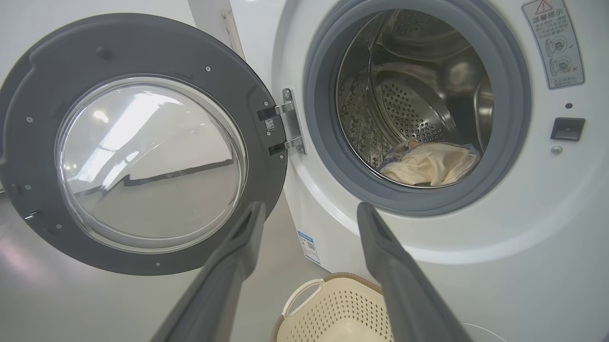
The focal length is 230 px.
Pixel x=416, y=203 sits 36.9 cm from the camera.
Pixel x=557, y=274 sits 24.8 cm from the camera.
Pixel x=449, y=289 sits 37.2 cm from the camera.
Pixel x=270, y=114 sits 44.2 cm from the camera.
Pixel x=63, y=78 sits 30.7 cm from the camera.
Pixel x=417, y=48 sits 55.7 cm from the camera.
